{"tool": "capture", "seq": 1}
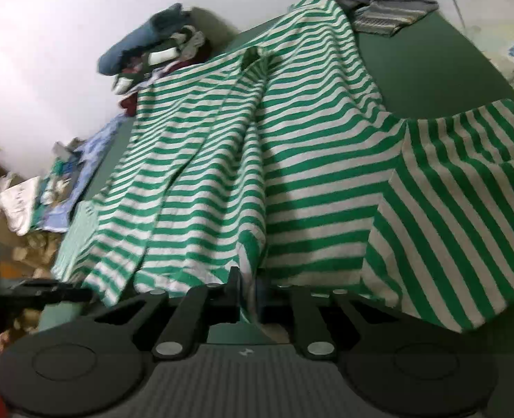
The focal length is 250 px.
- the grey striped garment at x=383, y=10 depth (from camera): 30.4 cm
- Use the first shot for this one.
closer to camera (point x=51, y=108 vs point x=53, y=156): point x=51, y=108
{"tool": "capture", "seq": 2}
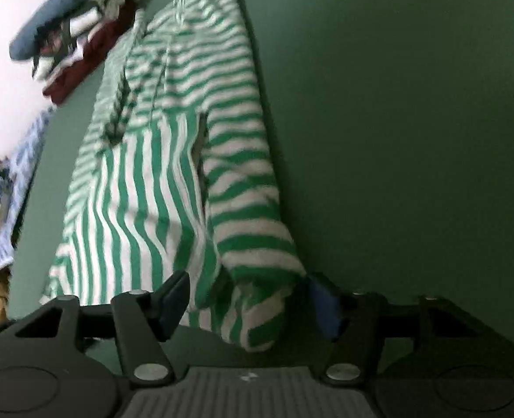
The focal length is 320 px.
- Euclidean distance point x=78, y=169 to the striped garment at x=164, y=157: 18.6 cm
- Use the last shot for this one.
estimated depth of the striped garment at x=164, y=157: 24.6 cm
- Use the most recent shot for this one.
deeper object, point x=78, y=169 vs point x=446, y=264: point x=78, y=169
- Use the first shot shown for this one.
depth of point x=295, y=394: 4.4 cm
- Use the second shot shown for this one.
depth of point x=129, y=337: 6.8 cm
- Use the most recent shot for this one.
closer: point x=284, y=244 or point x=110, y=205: point x=284, y=244
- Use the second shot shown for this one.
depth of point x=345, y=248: 17.2 cm
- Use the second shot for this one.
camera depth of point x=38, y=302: 35.6 cm
